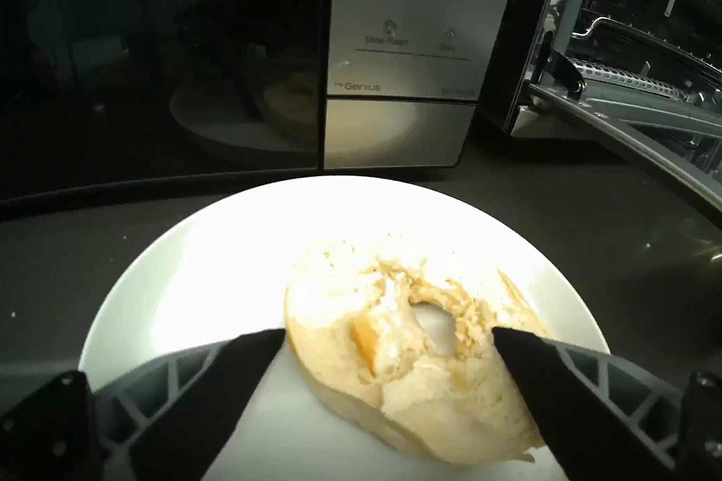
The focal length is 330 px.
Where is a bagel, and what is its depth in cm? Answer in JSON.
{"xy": [365, 354], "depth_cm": 10.0}
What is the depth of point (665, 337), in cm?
15.5
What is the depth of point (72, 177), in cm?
13.8
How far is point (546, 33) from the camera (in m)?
0.184
